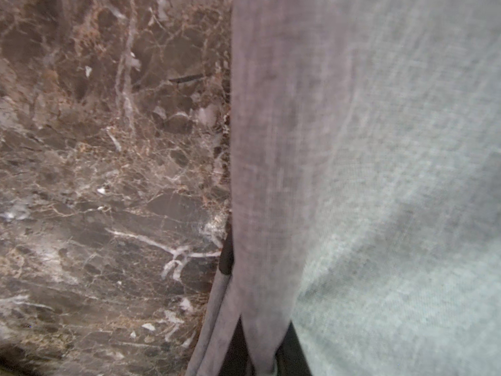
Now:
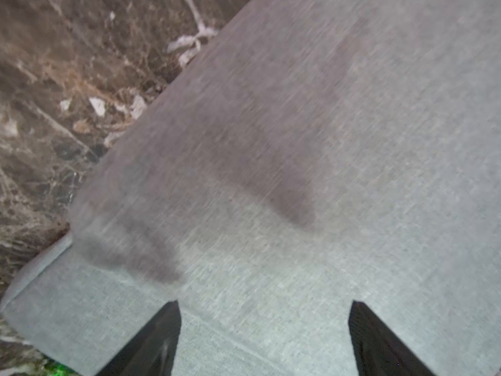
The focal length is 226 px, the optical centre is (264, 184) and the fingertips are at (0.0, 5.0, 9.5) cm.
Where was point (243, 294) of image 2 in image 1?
out of view
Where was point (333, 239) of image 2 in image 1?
out of view
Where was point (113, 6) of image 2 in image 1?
[116, 278]
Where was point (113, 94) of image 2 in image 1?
[151, 317]
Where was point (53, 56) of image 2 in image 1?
[110, 318]
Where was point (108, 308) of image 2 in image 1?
out of view
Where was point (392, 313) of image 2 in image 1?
out of view
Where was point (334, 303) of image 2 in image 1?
out of view
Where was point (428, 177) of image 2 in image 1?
out of view
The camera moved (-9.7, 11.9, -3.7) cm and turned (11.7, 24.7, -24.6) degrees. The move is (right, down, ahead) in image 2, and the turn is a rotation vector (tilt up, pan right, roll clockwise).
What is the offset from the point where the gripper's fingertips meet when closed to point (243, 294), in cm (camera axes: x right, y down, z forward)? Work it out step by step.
Match in image 1: out of view, so can't triangulate
Depth ≈ 12.0 cm
Right of the camera ≈ -1.1 cm
Down from the camera ≈ 5.5 cm
From the fingertips = (right, down, depth) - fingertips = (-1.1, 5.5, 12.0) - (0.0, 5.0, 9.5) = (-1.1, 0.5, 2.5) cm
Between the fingers? no
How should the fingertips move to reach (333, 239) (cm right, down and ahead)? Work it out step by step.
Match in image 1: out of view, so can't triangulate
Depth ≈ 12.4 cm
Right of the camera ≈ 3.8 cm
Down from the camera ≈ 2.8 cm
From the fingertips = (right, down, depth) - fingertips = (3.8, 2.8, 12.4) - (0.0, 5.0, 9.5) = (3.8, -2.2, 2.9) cm
Between the fingers? no
